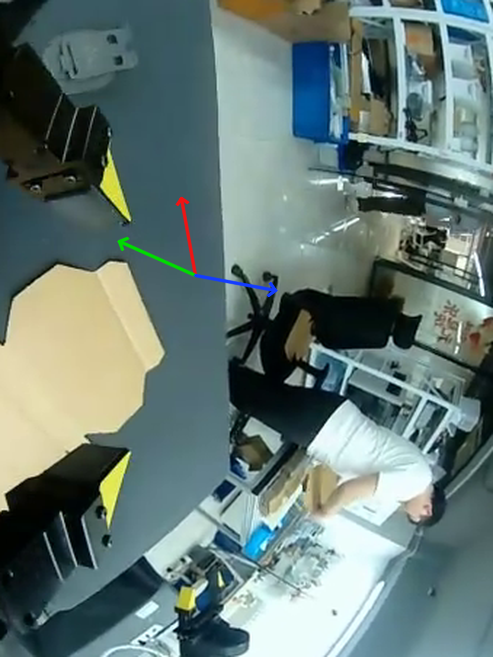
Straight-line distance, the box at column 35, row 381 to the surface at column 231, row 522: 12.6 ft.
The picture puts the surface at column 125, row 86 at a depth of 0.8 ft.
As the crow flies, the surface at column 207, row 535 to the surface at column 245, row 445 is 6.6 ft.
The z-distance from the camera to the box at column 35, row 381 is 1.0 ft.
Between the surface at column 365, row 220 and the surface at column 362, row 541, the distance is 15.3 ft.
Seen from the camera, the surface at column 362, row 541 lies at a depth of 11.9 ft.
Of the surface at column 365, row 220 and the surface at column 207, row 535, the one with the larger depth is the surface at column 365, row 220.
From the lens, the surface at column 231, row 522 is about 10.8 ft away.
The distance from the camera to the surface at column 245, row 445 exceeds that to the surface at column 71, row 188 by 6.7 ft.
